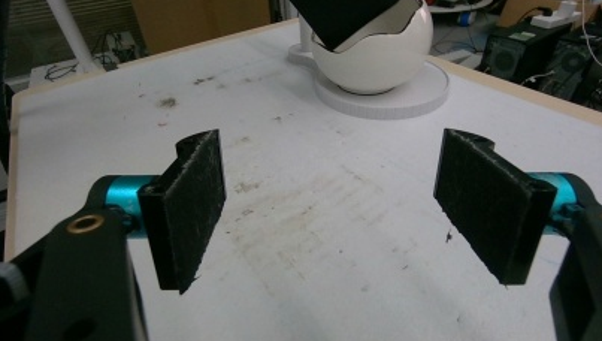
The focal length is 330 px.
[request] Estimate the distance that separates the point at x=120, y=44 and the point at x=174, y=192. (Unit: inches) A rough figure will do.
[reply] It's about 90 in.
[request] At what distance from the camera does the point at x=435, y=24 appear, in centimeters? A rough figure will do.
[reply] Approximately 256 cm.
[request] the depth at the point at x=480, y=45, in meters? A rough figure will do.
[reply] 2.16 m or so.
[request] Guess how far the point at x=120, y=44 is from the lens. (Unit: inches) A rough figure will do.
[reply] Maybe 77 in.
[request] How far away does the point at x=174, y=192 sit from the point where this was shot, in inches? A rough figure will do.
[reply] The camera is 3 in from the point at x=174, y=192.
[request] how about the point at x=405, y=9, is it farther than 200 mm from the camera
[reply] Yes
